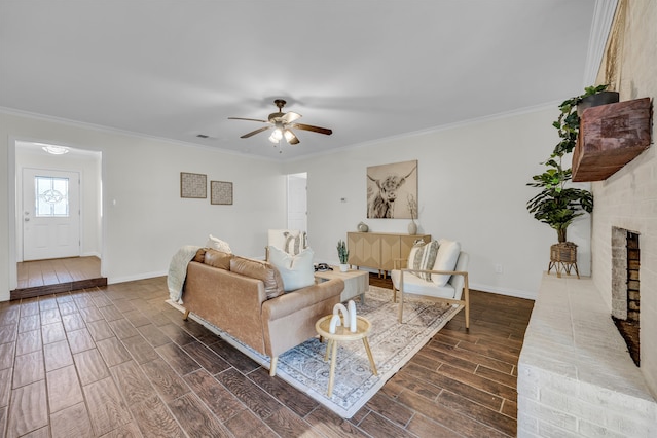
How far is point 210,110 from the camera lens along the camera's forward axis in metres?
3.73

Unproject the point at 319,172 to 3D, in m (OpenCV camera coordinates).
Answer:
(-0.22, -1.08, 6.34)

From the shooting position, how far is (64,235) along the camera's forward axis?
6445mm

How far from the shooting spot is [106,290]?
166 inches

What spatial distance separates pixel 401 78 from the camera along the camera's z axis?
284cm

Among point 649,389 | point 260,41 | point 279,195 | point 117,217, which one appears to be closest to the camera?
point 649,389

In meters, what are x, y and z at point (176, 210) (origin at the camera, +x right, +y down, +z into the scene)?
(-3.00, -0.17, 5.40)

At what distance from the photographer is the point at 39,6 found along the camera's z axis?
1878 mm

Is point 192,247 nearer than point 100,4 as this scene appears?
No

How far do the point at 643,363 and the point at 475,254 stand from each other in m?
3.12

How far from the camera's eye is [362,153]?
5.54m

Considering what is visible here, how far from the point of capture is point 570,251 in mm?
2995

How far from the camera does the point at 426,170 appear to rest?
466cm

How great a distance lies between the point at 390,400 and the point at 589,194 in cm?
311

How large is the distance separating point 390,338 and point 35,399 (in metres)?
2.62

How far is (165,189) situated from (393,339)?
488cm

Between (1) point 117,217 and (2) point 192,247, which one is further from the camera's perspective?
(1) point 117,217

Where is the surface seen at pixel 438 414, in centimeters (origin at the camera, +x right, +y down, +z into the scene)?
(66, 117, 165)

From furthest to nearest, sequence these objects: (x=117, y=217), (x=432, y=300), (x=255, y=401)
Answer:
(x=117, y=217), (x=432, y=300), (x=255, y=401)

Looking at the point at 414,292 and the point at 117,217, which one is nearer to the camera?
the point at 414,292

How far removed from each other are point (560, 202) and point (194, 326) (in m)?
4.26

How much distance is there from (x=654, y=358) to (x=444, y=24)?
2.26m

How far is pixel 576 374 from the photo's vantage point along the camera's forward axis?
124cm
